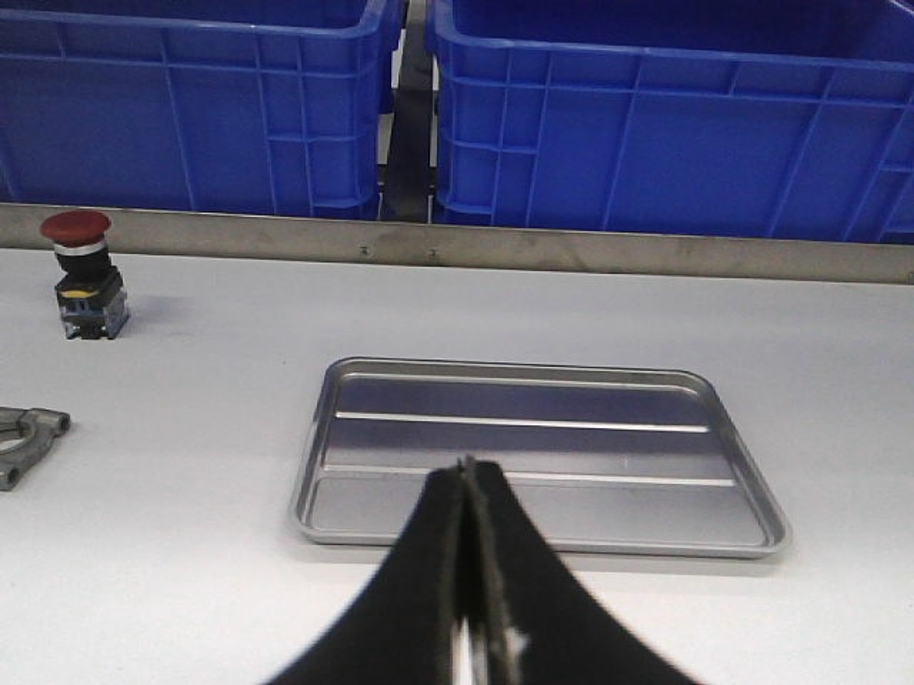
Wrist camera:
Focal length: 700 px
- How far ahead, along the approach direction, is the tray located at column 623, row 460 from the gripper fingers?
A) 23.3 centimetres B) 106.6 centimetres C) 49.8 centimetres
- A) 23.3 centimetres
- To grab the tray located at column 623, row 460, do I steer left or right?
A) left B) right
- B) right
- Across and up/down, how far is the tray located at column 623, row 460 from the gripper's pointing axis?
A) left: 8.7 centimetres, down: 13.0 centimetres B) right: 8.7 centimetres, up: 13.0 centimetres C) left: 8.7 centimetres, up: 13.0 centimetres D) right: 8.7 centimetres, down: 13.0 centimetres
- D) right: 8.7 centimetres, down: 13.0 centimetres
